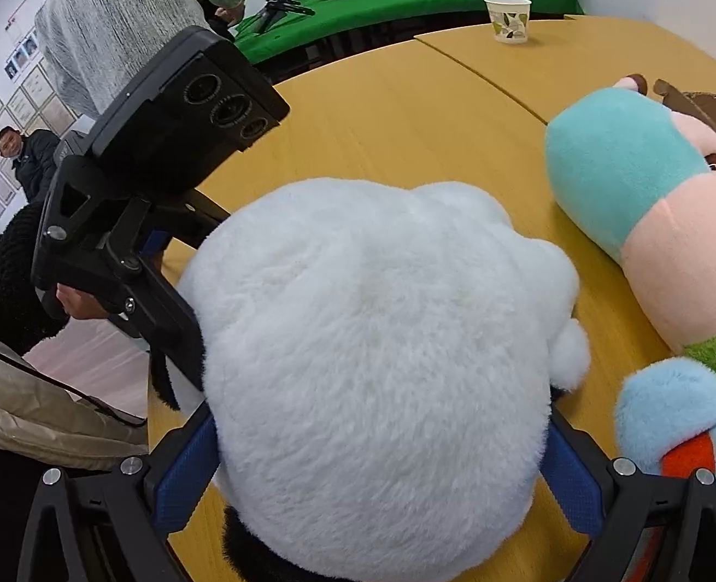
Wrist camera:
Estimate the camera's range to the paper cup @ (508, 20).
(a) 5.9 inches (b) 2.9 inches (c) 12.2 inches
c
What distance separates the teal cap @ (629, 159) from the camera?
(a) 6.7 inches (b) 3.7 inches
b
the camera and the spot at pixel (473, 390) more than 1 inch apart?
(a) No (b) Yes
b
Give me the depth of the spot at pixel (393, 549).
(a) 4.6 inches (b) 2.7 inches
b
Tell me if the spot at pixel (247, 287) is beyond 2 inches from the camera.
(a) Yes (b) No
a
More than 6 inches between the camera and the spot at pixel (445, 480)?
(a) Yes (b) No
b
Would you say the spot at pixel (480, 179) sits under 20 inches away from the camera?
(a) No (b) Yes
b
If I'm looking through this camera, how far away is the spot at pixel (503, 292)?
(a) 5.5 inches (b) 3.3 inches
b
